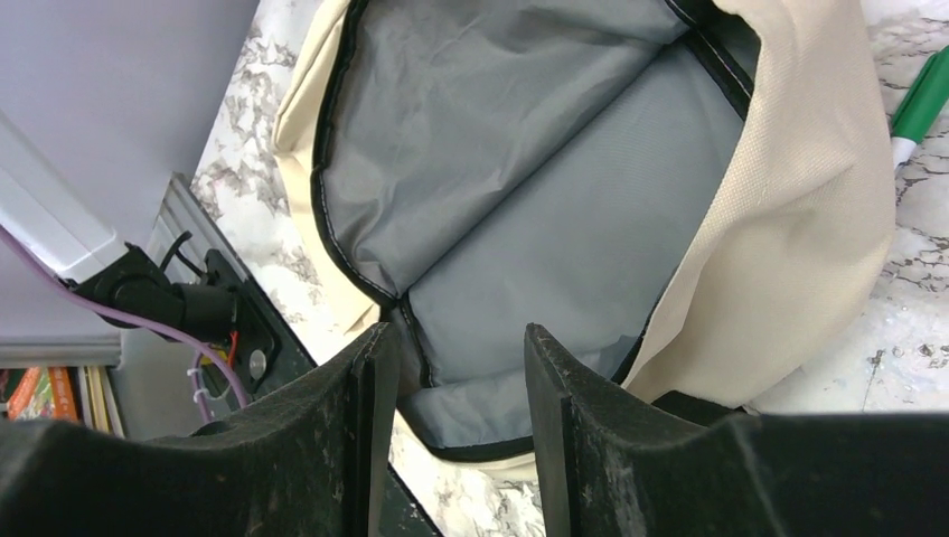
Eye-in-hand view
The lateral shift required before the jaws line up with the green pen is 7.6 in right.
Counting only the direction the gripper points, the green pen is ahead of the jaw tips by 4.1 in.
